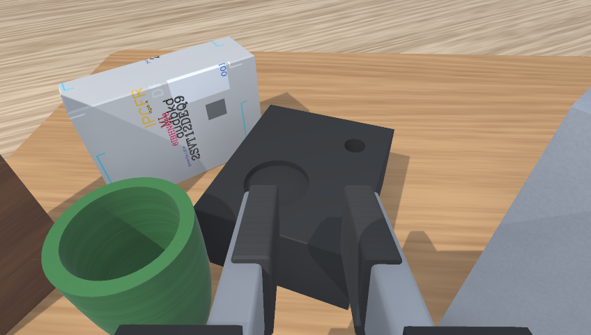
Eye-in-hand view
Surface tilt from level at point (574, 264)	90°
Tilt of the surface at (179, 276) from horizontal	89°
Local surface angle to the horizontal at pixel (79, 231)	90°
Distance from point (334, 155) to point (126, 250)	9.9 cm
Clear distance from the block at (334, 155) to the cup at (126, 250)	0.6 cm
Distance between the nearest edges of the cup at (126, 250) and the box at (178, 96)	5.2 cm
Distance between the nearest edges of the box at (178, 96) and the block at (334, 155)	1.4 cm
